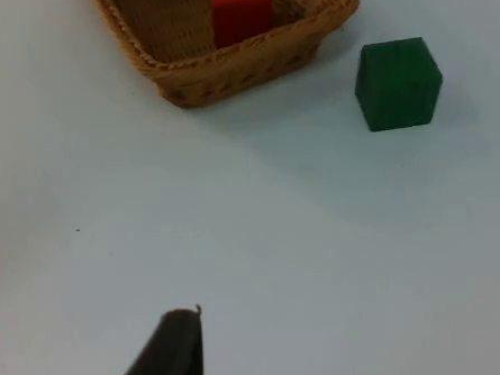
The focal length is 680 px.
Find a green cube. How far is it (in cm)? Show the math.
Position in the image: (398, 83)
Edges: (392, 42), (404, 126)
Size in the image = √((404 − 392)² + (126 − 42)²) = 85 px
True size ≈ 6.6 cm
Distance = focal length × true size ÷ size in the image = 680 × 6.6 ÷ 85 = 52.8 cm
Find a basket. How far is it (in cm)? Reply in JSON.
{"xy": [161, 27], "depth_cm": 62.5}
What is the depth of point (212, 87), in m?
0.547
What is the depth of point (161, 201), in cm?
50.4
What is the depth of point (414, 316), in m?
0.434
